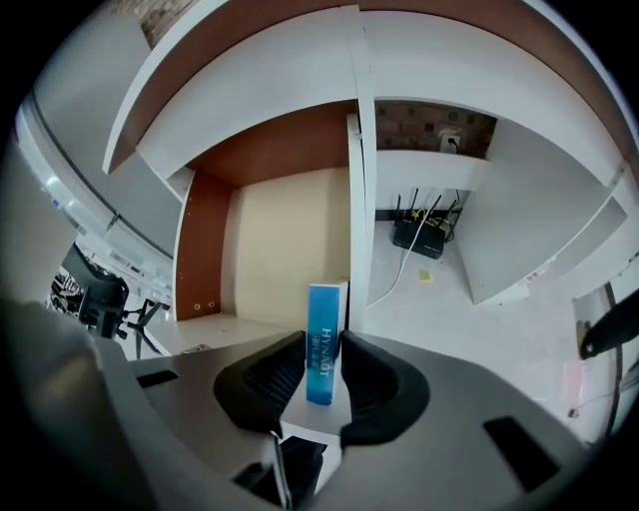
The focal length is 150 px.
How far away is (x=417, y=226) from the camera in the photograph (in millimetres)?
759

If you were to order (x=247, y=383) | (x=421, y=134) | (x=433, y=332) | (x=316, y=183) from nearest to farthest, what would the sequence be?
(x=247, y=383) → (x=316, y=183) → (x=421, y=134) → (x=433, y=332)

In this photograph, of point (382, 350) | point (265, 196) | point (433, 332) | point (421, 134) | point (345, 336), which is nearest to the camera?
point (382, 350)

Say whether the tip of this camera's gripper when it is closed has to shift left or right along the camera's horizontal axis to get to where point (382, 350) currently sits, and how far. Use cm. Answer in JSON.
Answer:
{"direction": "right", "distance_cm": 4.2}

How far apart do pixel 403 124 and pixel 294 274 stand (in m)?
0.627

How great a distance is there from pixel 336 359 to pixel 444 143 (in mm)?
793

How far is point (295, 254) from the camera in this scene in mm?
263

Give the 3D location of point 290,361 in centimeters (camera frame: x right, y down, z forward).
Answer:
(-2.1, 7.0, 8.8)

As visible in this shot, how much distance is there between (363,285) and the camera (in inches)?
5.18

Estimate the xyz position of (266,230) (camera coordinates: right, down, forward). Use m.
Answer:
(-0.111, -0.052, 0.287)

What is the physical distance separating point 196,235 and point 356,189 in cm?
29.4

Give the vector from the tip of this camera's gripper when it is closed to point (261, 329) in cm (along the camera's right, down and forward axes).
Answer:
(-9.7, 7.2, 12.8)

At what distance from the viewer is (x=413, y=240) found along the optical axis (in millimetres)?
730

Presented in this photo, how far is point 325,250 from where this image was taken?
24.8 centimetres

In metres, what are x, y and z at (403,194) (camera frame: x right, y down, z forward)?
(0.408, -0.313, 0.674)

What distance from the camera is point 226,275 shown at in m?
0.296

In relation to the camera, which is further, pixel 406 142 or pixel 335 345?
pixel 406 142

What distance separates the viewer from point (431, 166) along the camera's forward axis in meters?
0.505

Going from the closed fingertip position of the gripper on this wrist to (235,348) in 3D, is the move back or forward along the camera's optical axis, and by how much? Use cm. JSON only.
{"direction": "back", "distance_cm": 3.5}

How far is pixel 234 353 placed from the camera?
6.5 cm

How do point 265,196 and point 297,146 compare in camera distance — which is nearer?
point 297,146

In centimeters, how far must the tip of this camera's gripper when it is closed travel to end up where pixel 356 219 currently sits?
10.1

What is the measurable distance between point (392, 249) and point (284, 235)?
0.676 meters

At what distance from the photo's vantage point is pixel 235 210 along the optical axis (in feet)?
1.023

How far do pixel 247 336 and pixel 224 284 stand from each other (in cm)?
15.0

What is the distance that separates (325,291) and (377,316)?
2.110 feet

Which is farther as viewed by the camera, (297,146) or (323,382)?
(297,146)
